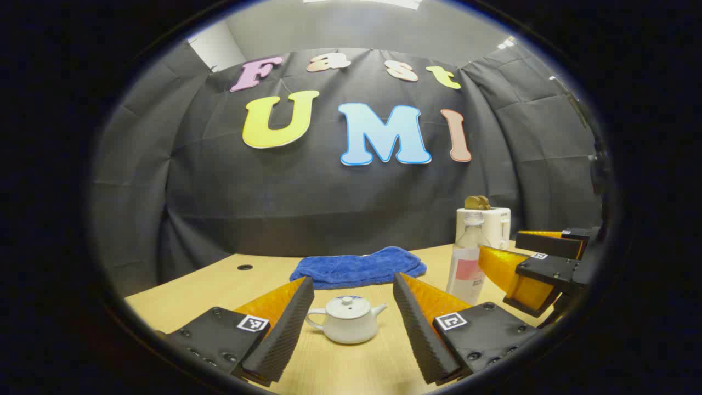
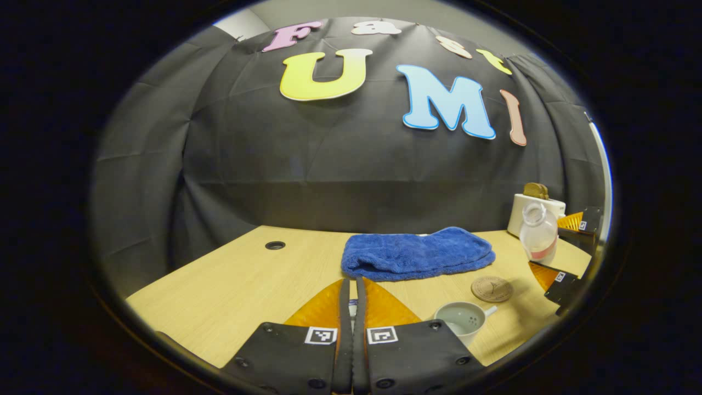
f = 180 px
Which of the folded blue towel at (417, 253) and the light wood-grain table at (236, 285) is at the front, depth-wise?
The light wood-grain table.
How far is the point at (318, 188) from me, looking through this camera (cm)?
55.1 cm.
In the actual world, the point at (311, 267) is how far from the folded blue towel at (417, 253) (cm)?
22.4 cm.
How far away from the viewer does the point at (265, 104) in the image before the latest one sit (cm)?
67.6 cm.
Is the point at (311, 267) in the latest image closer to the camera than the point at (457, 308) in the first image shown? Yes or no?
No.
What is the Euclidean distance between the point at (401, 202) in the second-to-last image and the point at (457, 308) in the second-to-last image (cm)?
64.2 cm.
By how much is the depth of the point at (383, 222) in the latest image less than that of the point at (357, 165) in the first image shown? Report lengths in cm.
13.1 cm.
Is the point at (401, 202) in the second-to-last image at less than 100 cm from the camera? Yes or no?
Yes.
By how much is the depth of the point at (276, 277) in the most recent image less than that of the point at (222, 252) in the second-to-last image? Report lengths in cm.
35.3 cm.
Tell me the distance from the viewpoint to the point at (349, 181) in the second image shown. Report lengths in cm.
53.9 cm.
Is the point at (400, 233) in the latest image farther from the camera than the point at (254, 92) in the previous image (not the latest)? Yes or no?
No.
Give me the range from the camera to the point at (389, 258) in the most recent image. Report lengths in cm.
34.0 cm.
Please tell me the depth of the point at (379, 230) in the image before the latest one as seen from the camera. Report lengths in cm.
68.6 cm.
